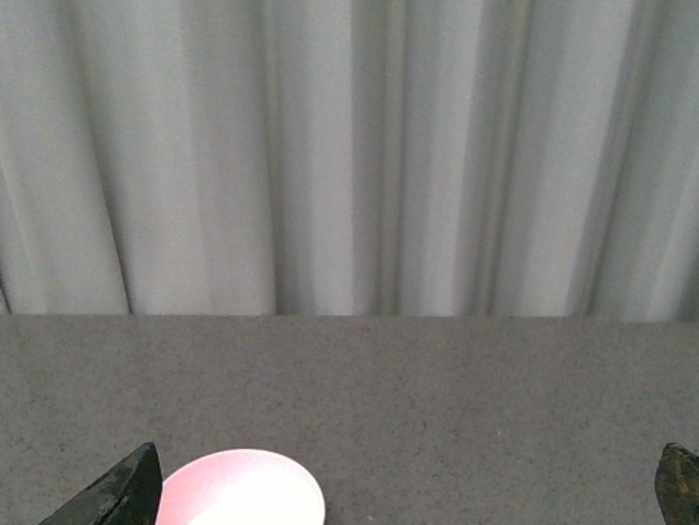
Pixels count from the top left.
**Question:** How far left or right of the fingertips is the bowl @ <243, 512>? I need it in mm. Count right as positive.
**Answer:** -87

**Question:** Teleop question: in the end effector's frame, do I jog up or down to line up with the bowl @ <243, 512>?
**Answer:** down

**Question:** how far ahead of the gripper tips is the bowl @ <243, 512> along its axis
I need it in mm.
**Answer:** 249

